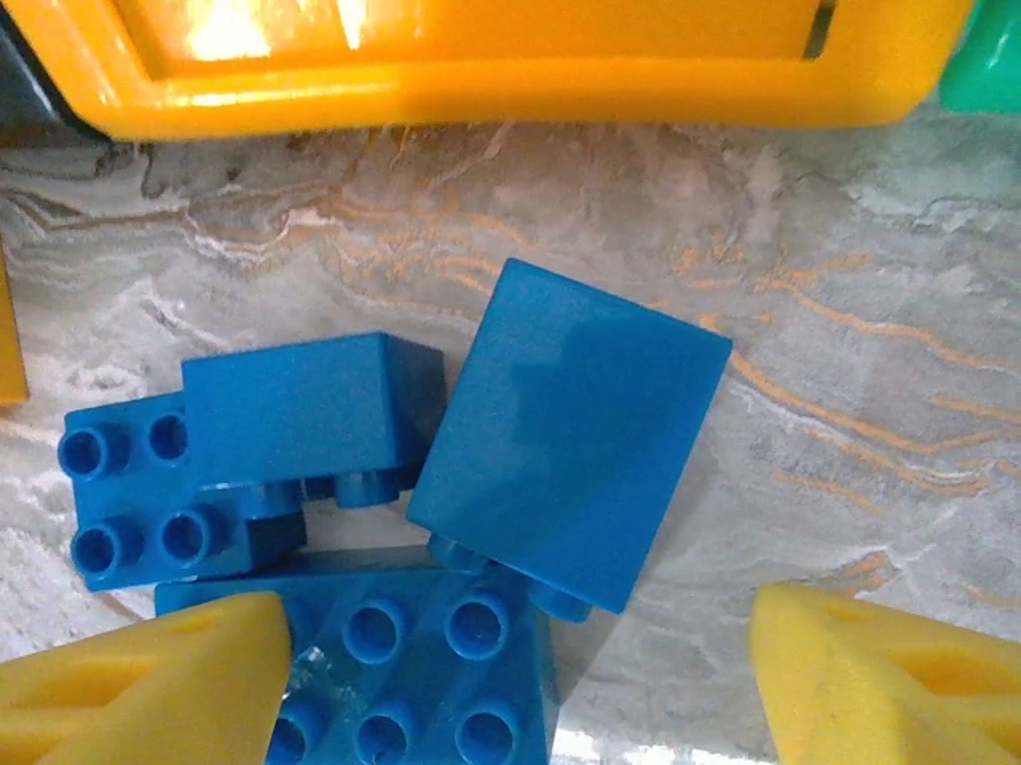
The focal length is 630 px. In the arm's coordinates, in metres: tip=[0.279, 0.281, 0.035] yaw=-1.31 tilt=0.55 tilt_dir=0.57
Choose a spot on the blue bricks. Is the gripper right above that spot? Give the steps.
Blue bricks: at (567, 431)
Where the gripper would land: (519, 618)
Error right in the image ≈ 0.009 m
Error up in the image ≈ 0.029 m
Image right, in the arm's axes = (cos(yaw), sin(yaw)) = (cos(-1.31), sin(-1.31)) = (0.258, -0.966)
Image up, in the arm's axes = (-sin(yaw), cos(yaw)) = (0.966, 0.258)
Move = error right · image right + error up · image up = 0.009 · (0.258, -0.966) + 0.029 · (0.966, 0.258) = (0.030, -0.001) m
Target = tip + move = (0.279, 0.281) + (0.030, -0.001) = (0.309, 0.280) m
Length of the move = √(0.030² + (-0.001)²) = 0.030 m
Lined up (within 0.02 m)? 0.030 ≥ 0.02, so no
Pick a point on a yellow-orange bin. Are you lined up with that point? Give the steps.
Yellow-orange bin: at (477, 96)
Where the gripper would land: (519, 618)
Error right in the image ≈ -0.002 m
Error up in the image ≈ 0.074 m
Image right, in the arm's axes = (cos(yaw), sin(yaw)) = (cos(-1.31), sin(-1.31)) = (0.258, -0.966)
Image up, in the arm's axes = (-sin(yaw), cos(yaw)) = (0.966, 0.258)
Move = error right · image right + error up · image up = -0.002 · (0.258, -0.966) + 0.074 · (0.966, 0.258) = (0.071, 0.021) m
Target = tip + move = (0.279, 0.281) + (0.071, 0.021) = (0.350, 0.302) m
Length of the move = √(0.071² + 0.021²) = 0.074 m
Lined up (within 0.02 m)? 0.074 ≥ 0.02, so no
